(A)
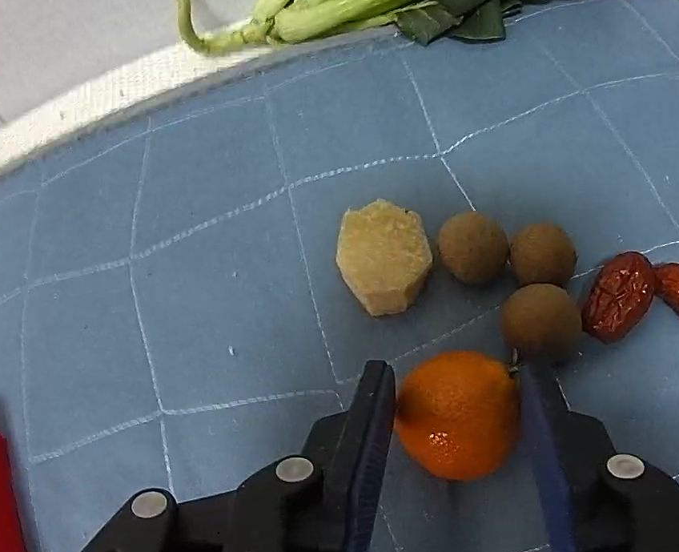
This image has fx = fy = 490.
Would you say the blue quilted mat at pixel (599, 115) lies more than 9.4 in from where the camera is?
No.
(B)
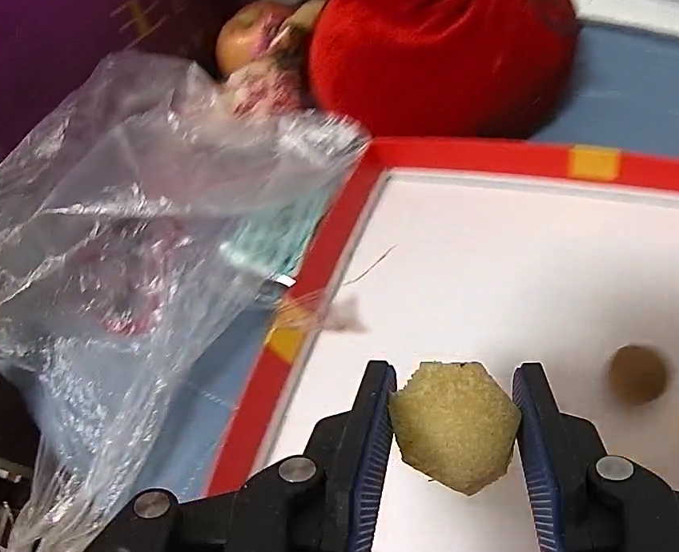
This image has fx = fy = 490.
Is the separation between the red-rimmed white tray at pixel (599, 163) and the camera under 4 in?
No.
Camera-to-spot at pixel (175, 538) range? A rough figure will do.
3 in.
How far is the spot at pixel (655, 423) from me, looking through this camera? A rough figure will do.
Somewhere near 6 in.
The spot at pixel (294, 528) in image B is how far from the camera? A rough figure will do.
Depth: 3 in.
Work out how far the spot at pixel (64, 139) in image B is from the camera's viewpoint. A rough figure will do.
Around 11 in.
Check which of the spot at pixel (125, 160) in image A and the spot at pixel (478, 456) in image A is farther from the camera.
Looks like the spot at pixel (125, 160) in image A.
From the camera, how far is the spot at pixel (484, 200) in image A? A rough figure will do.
6 in or so.
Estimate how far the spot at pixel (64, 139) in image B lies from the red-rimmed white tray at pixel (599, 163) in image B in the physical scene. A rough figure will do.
Straight line: 12 in.
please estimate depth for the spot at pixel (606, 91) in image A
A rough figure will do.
7 in.
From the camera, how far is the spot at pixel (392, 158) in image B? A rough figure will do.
Roughly 11 in from the viewpoint.
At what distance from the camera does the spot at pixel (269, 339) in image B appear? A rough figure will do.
Looks like 8 in.
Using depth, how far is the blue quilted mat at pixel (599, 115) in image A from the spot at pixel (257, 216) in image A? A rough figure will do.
The distance is about 5 in.
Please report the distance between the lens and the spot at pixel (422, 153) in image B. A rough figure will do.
Close to 10 in.
